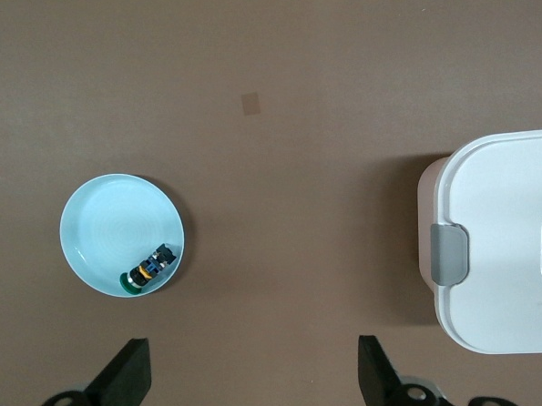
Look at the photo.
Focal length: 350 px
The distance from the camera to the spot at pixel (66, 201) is 0.538 meters.
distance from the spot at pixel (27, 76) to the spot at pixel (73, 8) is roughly 0.117 meters
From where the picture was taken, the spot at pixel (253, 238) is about 0.527 meters away.
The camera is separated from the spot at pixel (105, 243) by 0.540 meters.
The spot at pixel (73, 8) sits 0.504 meters from the camera.
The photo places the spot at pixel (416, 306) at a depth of 0.524 meters.
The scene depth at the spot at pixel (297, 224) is 0.520 meters.
